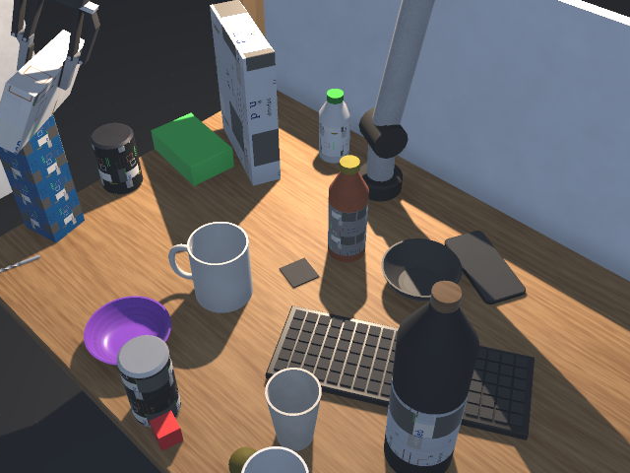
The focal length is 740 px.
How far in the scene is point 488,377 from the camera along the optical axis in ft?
3.371

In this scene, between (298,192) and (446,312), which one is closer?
(446,312)

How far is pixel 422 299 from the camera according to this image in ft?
3.636

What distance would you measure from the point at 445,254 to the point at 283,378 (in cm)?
37.3

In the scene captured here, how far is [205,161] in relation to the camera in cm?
132.6

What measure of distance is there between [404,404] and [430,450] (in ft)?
0.282

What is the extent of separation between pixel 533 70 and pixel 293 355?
0.549 metres

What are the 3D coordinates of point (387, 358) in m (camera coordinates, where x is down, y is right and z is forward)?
(0.172, 0.102, 1.055)

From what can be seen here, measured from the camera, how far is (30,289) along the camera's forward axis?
3.830 ft

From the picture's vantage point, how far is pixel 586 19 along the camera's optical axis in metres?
1.013

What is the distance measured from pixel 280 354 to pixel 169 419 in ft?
0.596

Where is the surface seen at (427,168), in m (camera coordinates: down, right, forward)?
(-0.125, 0.209, 1.387)

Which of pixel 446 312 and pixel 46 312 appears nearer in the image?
pixel 446 312

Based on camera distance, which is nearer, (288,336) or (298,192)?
(288,336)

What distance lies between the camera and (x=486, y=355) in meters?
1.058

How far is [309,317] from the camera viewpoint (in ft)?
3.620

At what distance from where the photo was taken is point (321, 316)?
1.105 m
